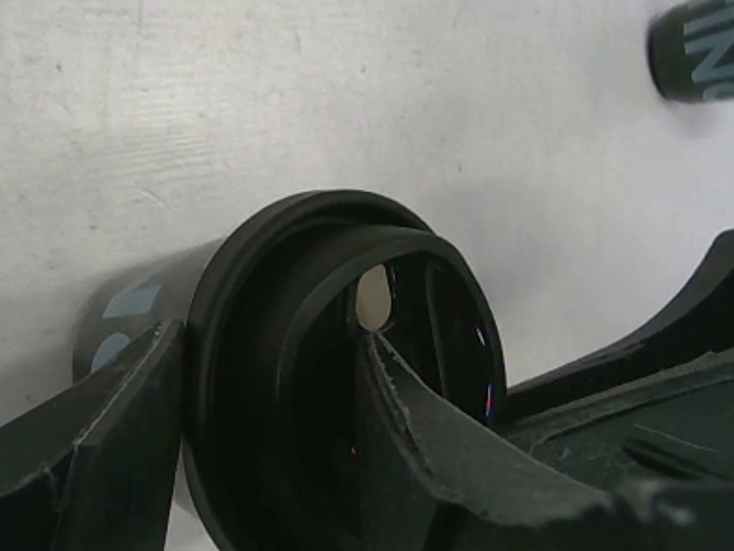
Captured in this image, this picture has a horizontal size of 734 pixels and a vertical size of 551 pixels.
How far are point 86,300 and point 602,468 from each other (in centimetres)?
15.0

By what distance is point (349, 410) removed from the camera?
0.151 metres

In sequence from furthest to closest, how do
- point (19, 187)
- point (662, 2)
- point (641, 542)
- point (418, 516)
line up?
point (662, 2) > point (19, 187) > point (418, 516) > point (641, 542)

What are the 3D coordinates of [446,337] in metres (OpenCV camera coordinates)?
(0.018, 0.014, 0.173)

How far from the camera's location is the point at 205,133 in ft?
0.820

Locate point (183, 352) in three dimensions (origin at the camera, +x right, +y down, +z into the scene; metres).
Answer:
(-0.036, 0.015, 0.141)

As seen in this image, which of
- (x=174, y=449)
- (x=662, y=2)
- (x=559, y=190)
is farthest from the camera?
(x=662, y=2)

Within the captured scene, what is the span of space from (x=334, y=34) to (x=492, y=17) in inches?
4.48

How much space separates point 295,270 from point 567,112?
31.5 centimetres

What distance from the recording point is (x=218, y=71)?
254 millimetres

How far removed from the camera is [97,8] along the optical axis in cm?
22.2

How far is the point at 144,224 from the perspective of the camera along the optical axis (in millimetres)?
231

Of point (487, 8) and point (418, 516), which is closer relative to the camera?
point (418, 516)

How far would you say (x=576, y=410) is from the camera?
16.3 cm

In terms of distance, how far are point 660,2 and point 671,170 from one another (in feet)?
0.376

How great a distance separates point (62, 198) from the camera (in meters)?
0.212

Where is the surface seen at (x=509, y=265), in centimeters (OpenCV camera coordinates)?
(7.0, -0.5, 37.6)

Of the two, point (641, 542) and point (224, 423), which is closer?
point (641, 542)

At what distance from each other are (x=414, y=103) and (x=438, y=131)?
0.019 meters

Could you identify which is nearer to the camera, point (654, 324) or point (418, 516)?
point (418, 516)

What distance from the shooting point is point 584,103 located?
435 mm

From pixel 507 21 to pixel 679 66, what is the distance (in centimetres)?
15.8

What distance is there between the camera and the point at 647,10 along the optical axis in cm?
49.9
